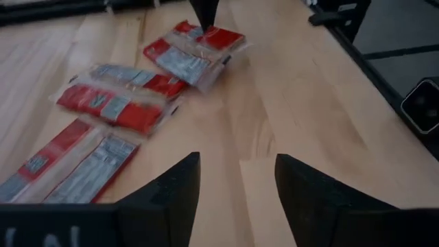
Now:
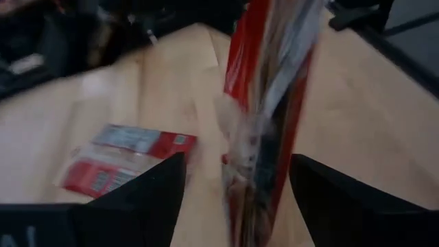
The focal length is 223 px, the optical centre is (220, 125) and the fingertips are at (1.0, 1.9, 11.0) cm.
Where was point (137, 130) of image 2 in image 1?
[134, 70]
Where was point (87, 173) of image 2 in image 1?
[85, 94]
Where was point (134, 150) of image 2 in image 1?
[131, 83]
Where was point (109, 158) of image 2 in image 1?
[106, 86]
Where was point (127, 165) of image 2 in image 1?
[124, 92]
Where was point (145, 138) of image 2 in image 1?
[141, 76]
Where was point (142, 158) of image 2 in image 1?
[138, 89]
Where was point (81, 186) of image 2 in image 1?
[79, 104]
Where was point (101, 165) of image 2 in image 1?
[99, 89]
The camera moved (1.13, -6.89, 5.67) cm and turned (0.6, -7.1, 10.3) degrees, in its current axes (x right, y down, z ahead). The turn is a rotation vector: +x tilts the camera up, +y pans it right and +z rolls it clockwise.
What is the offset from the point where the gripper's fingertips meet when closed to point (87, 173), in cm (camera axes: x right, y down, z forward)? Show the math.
In image 1: (85, 94)
Lens distortion: small
With the camera's turn undone = (85, 94) rotated by (-0.6, 7.1, -10.3) degrees = (117, 119)
Shift in y = 119 − 173 = -54 px
Pixels from centre = 119 − 125 = -6 px
Depth = (focal length × move down − pixels from centre × move ahead) / shift = (223 × (-6.89) − (-6) × 5.67) / (-54) = (-1536.47 − (-34.02)) / (-54) = -1502.45 / (-54) = 27.8 cm
Right of the camera ≈ -16.9 cm
Down from the camera ≈ 6.1 cm
Offset = (right, down, depth) − fingertips = (-16.9, 6.1, 27.8) − (1.0, 1.9, 11.0) = (-17.9, 4.2, 16.8) cm
Between the fingers? no
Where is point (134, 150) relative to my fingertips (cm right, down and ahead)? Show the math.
In image 1: (131, 83)
Lens distortion: small
With the camera's turn undone = (131, 83) rotated by (-0.6, 7.1, -10.3) degrees = (156, 101)
Shift in y = 101 − 150 = -49 px
Pixels from centre = 101 − 125 = -24 px
Depth = (focal length × move down − pixels from centre × move ahead) / shift = (223 × (-6.89) − (-24) × 5.67) / (-49) = (-1536.47 − (-136.08)) / (-49) = -1400.39 / (-49) = 28.6 cm
Right of the camera = (x − centre x) × depth / focal length = (134 − 220) × 28.6 / 223 = -11.0 cm
Down from the camera = (y − centre y) × depth / focal length = (150 − 125) × 28.6 / 223 = 3.2 cm
Offset = (right, down, depth) − fingertips = (-11.0, 3.2, 28.6) − (1.0, 1.9, 11.0) = (-12.0, 1.3, 17.6) cm
Between the fingers? no
